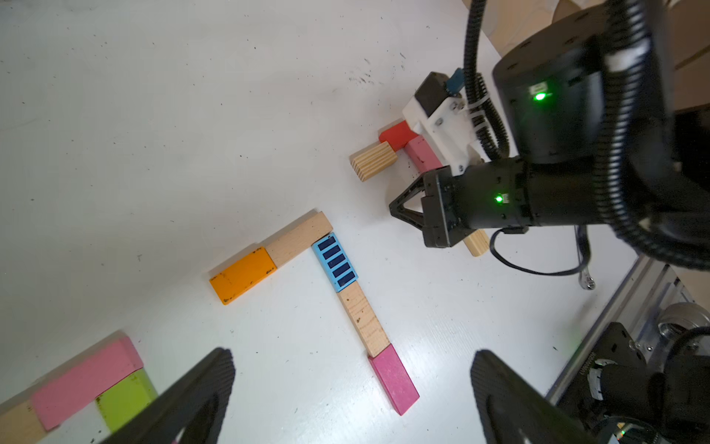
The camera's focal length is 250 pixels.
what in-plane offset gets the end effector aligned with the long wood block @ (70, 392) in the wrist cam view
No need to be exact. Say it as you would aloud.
left: twenty-two centimetres, down: eleven centimetres

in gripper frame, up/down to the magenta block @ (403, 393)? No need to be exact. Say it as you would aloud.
down: eighteen centimetres

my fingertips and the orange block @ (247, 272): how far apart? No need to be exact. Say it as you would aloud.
nineteen centimetres

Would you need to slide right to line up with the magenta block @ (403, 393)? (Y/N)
Y

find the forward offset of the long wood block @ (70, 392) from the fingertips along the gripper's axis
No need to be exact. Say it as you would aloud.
five centimetres

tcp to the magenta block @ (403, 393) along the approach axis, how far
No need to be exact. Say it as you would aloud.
nine centimetres

